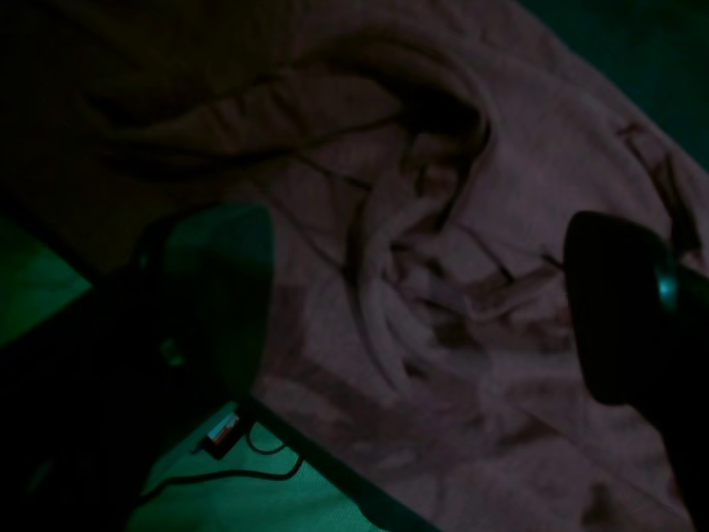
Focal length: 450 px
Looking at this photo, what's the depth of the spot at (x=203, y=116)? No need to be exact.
It's roughly 21 cm from the lens.
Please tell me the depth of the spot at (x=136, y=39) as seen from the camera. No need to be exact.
Roughly 21 cm.
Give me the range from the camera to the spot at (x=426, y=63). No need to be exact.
The camera is 19 cm from the spot at (x=426, y=63).
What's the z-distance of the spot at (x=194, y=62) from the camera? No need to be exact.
Somewhere near 21 cm.
